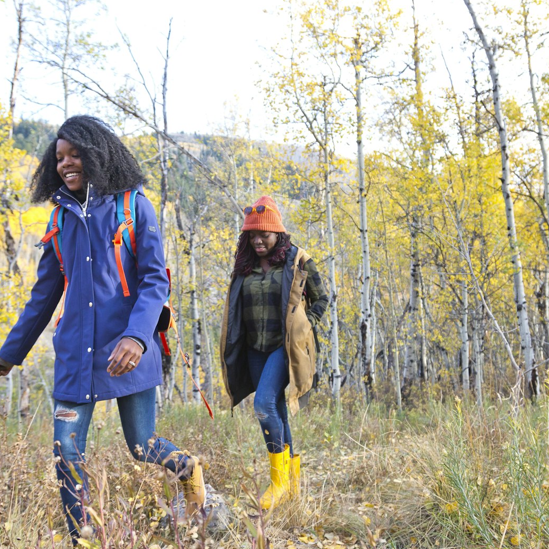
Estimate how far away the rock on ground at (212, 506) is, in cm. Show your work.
Edge pixels: (180, 491), (210, 535)
Actual span ≈ 28.4 cm
Span in the image = sqrt((210 - 180)^2 + (535 - 491)^2) = 53 px
Focal length ≈ 510 px
Distance from the camera = focal length * actual span / span in the image = 510 * 28.4 / 53 = 273.3 cm
